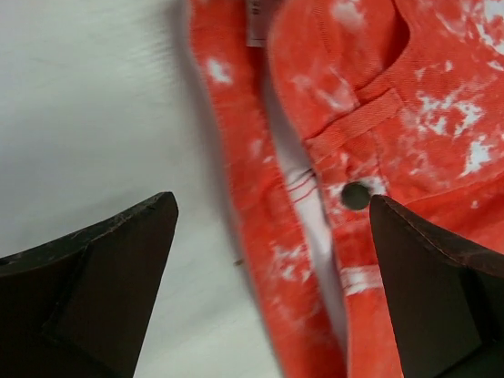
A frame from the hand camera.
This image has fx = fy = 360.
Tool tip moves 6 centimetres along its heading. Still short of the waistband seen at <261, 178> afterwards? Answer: Nope
